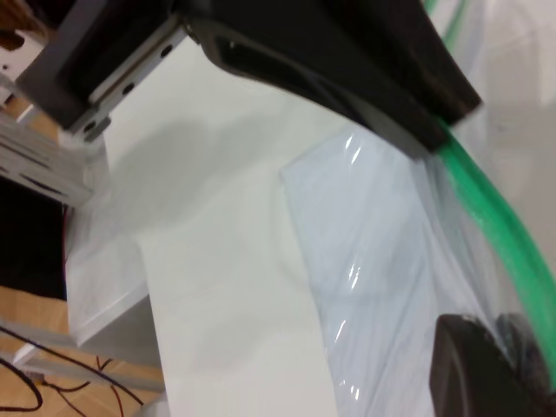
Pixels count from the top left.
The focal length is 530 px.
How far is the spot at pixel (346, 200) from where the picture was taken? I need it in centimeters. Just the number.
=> 37.8
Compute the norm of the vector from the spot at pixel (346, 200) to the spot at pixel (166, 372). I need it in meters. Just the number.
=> 0.202
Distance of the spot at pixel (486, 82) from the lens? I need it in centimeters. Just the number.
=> 34.4
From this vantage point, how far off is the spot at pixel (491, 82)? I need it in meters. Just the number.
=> 0.341
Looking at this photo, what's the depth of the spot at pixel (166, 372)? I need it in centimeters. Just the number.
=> 42.9
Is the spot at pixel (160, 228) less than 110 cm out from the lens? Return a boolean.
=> true
